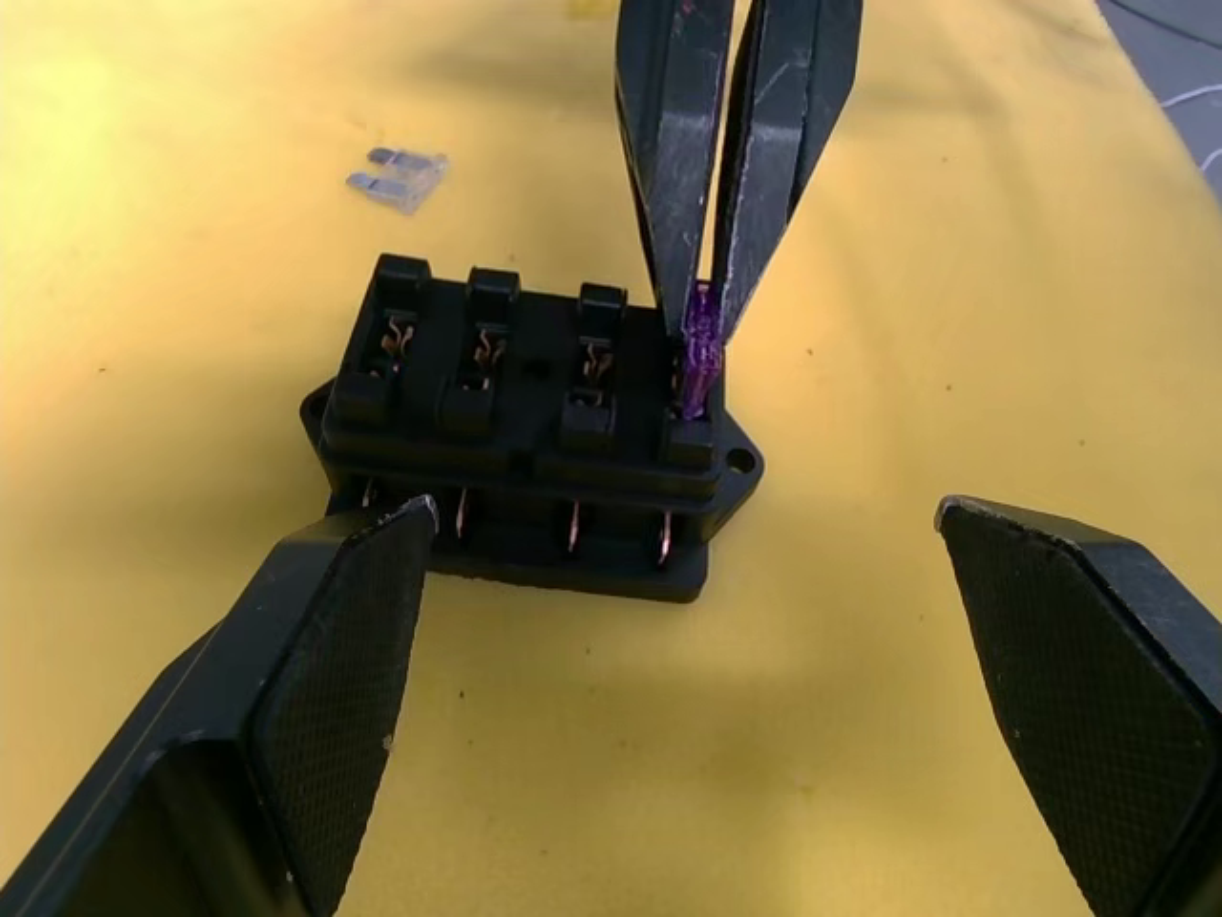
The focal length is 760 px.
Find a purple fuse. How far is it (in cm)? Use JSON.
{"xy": [701, 352], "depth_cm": 11.3}
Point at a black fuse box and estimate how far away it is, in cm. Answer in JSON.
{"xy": [537, 430], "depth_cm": 11.6}
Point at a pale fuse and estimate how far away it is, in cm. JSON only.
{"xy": [398, 176], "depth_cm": 18.0}
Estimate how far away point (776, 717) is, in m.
0.12
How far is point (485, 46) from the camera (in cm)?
20.9
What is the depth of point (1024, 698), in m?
0.08
